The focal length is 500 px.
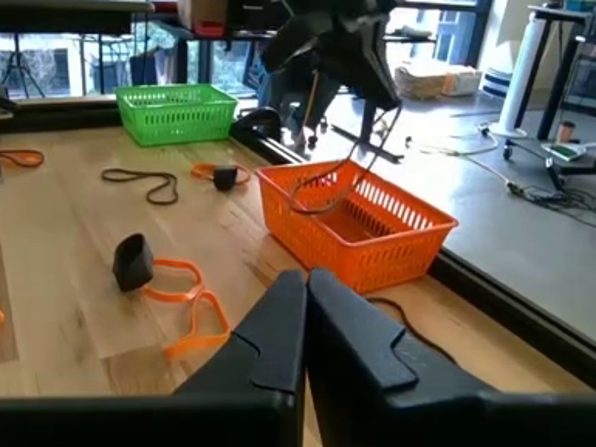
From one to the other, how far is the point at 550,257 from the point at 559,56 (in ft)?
7.35

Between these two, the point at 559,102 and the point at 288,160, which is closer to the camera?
the point at 288,160

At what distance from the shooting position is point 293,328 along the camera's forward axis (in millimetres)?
76

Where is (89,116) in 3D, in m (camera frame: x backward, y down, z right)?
(-0.692, -0.153, -0.300)

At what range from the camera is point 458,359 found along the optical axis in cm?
34.8

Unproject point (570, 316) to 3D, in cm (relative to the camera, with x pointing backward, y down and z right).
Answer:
(-194.0, 34.3, 100.7)

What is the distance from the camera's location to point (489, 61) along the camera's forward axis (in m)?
5.48

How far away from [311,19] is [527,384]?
11.24 inches

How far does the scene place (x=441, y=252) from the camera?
436 mm

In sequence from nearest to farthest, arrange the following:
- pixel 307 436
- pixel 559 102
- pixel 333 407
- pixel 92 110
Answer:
1. pixel 333 407
2. pixel 307 436
3. pixel 92 110
4. pixel 559 102

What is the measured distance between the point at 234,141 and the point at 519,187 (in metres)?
2.72

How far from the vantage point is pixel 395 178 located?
3.04 meters

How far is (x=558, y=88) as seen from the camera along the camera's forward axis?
3481 mm

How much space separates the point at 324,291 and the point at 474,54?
606.9cm

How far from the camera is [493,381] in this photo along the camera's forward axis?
0.33 metres

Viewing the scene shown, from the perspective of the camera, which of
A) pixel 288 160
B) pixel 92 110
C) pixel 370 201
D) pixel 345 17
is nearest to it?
pixel 345 17

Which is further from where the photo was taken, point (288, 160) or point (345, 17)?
point (288, 160)

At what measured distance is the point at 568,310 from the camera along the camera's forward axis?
6.499ft

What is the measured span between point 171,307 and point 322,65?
0.23 meters

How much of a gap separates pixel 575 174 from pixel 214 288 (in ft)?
10.98

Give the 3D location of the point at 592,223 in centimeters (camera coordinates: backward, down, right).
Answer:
(-274.7, -0.3, 154.7)

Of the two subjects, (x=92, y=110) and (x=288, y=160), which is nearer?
(x=288, y=160)

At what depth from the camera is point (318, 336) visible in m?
0.08
